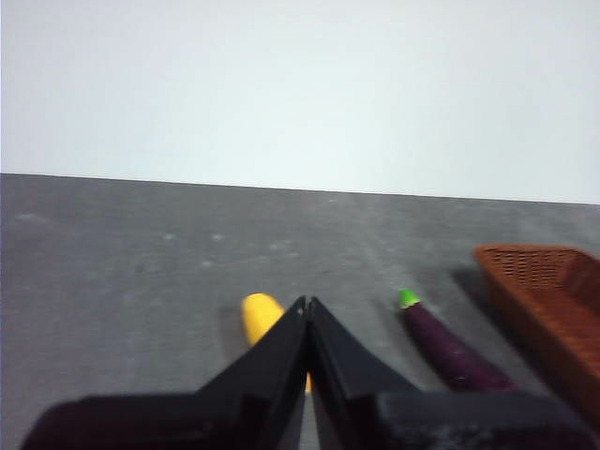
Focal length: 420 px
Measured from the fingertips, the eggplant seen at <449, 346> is 334 mm away.
